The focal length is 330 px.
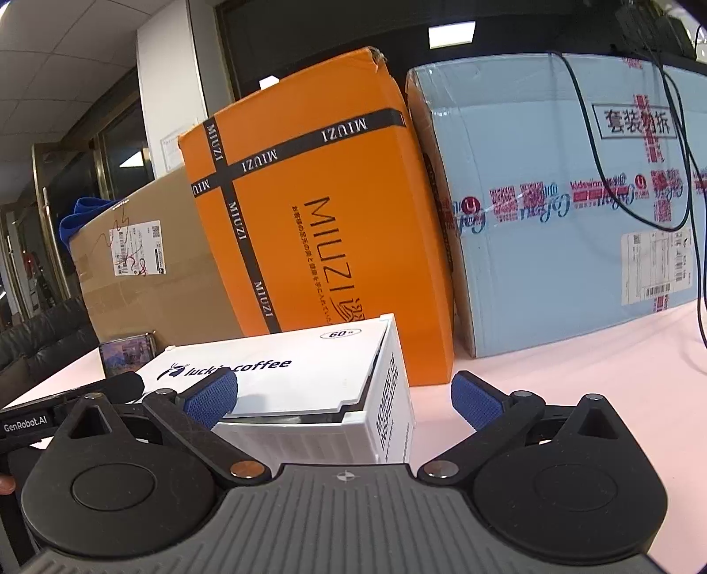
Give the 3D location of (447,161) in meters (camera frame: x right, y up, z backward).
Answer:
(0.089, 0.114, -0.256)

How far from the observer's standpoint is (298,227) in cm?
27.0

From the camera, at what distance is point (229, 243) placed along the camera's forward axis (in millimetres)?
299

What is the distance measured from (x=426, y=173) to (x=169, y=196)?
1.057 feet

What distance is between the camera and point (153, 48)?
4.742 ft

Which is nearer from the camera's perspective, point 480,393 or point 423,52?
point 480,393

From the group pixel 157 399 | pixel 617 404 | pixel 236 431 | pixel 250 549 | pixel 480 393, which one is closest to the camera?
pixel 250 549

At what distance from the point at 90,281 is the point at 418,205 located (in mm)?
569

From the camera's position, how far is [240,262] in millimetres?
303

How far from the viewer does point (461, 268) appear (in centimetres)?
28.8

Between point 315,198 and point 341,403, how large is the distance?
174mm

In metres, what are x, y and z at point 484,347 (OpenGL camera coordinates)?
(0.137, -0.051, -0.301)

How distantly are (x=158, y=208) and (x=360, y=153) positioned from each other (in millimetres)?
310

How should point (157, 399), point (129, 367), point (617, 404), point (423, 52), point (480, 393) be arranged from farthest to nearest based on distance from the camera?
point (423, 52), point (129, 367), point (617, 404), point (480, 393), point (157, 399)

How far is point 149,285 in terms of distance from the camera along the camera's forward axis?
0.433 meters

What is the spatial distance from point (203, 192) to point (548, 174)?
323 millimetres

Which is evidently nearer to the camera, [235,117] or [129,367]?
[235,117]

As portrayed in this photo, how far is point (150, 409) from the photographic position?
0.251 feet

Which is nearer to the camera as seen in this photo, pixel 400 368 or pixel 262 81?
pixel 400 368

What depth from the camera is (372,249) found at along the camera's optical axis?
0.257 metres

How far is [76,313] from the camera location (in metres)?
1.631

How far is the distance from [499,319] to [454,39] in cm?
382.6

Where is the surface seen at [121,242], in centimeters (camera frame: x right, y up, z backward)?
(-34.6, 8.3, -42.5)
